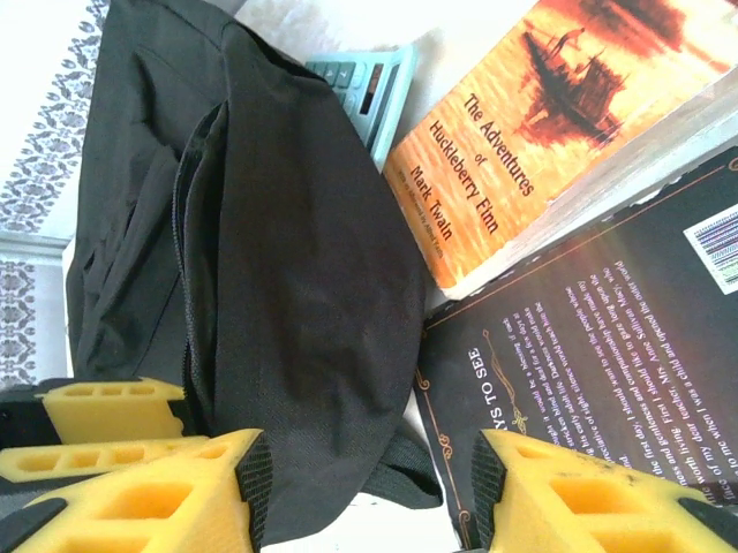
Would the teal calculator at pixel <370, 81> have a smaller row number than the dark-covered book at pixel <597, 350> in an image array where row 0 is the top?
yes
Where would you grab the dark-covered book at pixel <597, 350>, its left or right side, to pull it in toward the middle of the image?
left
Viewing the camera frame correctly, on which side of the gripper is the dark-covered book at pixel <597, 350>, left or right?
right
